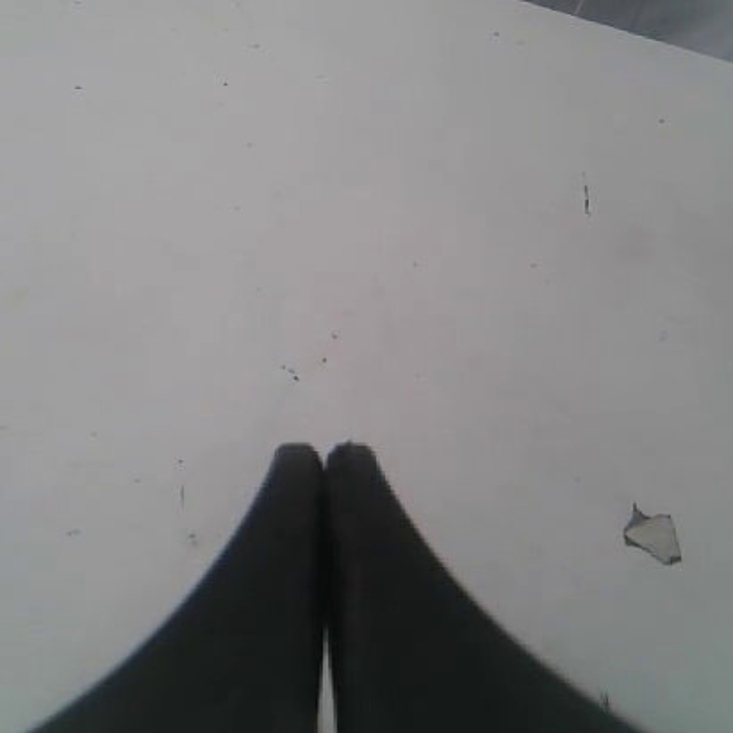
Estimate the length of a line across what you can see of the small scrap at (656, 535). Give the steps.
Real size ≈ 1.8 cm
Edges: (628, 524), (679, 545)
Apparent size = √((679 - 628)² + (545 - 524)²) = 55 px
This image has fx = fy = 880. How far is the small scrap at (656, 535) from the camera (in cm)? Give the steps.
Depth = focal length × real size / apparent size = 880 × 1.8 / 55 = 28.8 cm
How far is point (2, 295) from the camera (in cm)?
31.5
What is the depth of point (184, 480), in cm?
27.4
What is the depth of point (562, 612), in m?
0.270
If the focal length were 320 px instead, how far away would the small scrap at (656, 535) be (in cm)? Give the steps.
Depth = focal length × real size / apparent size = 320 × 1.8 / 55 = 10.5 cm
